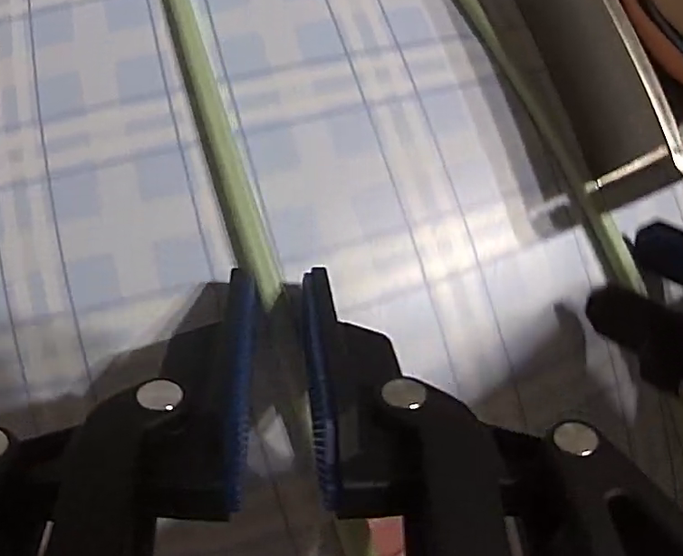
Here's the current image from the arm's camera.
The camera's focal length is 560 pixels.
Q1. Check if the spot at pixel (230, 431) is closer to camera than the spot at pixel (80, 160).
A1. yes

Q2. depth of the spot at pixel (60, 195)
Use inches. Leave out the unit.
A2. 4.9

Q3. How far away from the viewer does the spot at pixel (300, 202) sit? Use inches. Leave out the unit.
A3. 5.4

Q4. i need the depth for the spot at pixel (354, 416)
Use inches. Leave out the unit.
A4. 3.3

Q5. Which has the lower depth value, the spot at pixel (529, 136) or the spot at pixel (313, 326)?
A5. spot at pixel (313, 326)

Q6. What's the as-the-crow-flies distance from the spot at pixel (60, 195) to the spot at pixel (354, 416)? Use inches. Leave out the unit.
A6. 3.6

